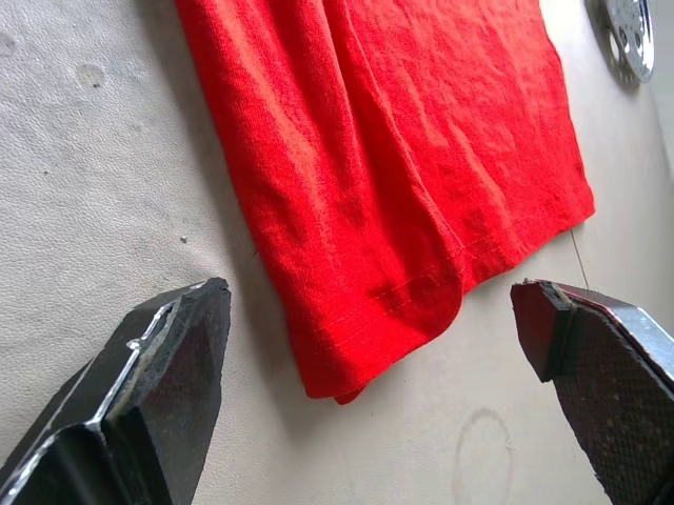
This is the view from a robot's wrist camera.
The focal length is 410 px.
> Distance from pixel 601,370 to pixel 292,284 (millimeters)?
approximately 71 millimeters
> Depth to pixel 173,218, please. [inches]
approximately 4.0 inches
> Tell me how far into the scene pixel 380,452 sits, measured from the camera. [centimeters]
approximately 13.8 centimeters
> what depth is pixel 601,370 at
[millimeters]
approximately 71 millimeters
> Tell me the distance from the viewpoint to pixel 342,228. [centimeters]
approximately 12.4 centimeters
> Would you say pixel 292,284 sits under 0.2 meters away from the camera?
yes
